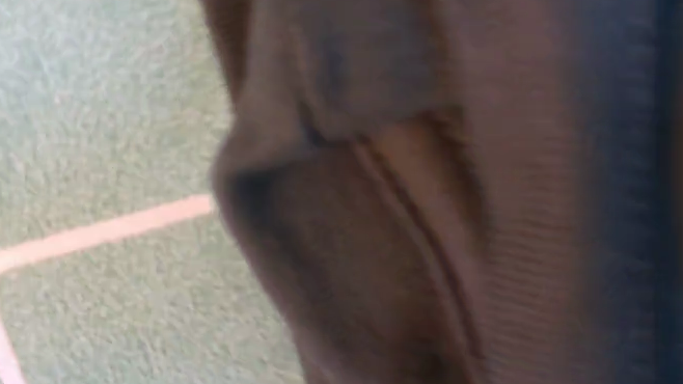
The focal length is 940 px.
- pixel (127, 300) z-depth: 13 centimeters
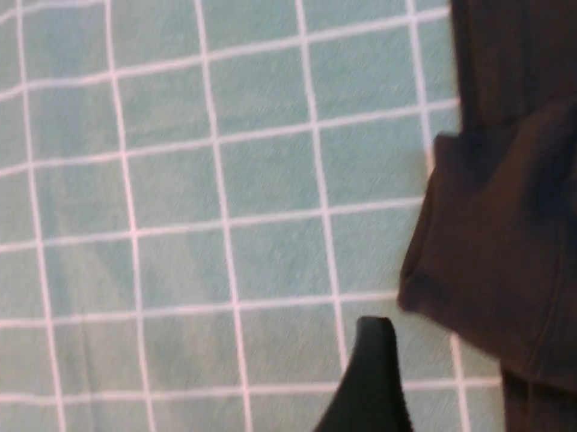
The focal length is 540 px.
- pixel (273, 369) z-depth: 24 centimeters
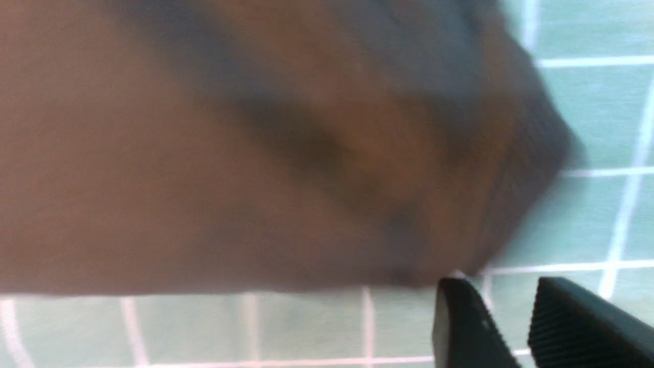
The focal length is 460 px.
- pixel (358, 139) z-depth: 17 centimeters
